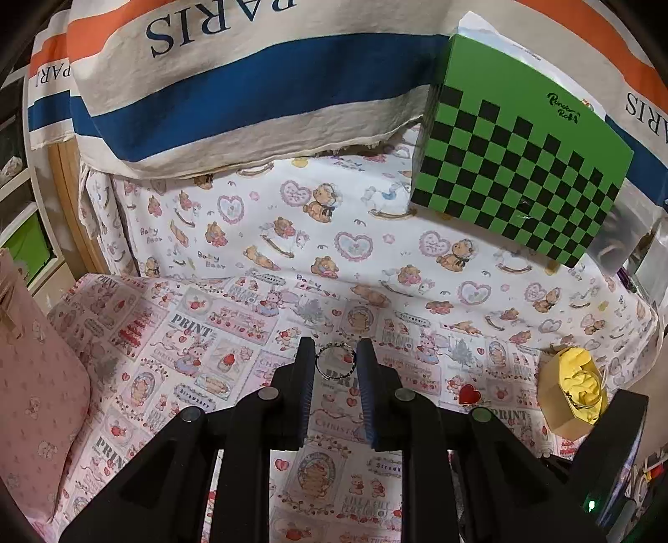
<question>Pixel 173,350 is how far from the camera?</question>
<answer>213 millimeters</answer>
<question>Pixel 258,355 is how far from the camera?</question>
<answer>222 millimeters</answer>
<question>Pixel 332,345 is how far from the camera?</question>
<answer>240 millimeters</answer>
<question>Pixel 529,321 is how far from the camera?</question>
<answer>235 millimeters</answer>
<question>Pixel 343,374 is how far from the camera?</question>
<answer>217 millimeters</answer>
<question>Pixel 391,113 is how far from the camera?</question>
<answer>199 millimeters</answer>
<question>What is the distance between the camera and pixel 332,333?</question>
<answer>251 millimeters</answer>
